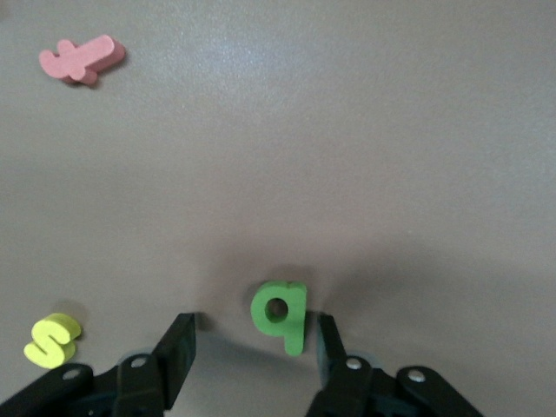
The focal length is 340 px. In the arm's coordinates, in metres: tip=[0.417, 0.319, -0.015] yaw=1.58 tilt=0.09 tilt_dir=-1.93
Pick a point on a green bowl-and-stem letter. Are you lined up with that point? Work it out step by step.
Green bowl-and-stem letter: at (281, 314)
Where the gripper would land: (258, 332)
Offset right in the picture ≈ 0.012 m
Offset up in the picture ≈ 0.012 m
Picture right, in the arm's axes = (cos(yaw), sin(yaw)) = (cos(1.58), sin(1.58)) = (-0.009, 1.000)
Picture up, in the arm's axes = (-sin(yaw), cos(yaw)) = (-1.000, -0.009)
Move = offset right · picture right + offset up · picture up = 0.012 · (-0.009, 1.000) + 0.012 · (-1.000, -0.009) = (-0.012, 0.012) m
Goal = tip + move = (0.417, 0.319) + (-0.012, 0.012) = (0.405, 0.331) m
Distance to move = √((-0.012)² + 0.012²) = 0.017 m
Lined up (within 0.02 m)? 0.017 < 0.02, so yes
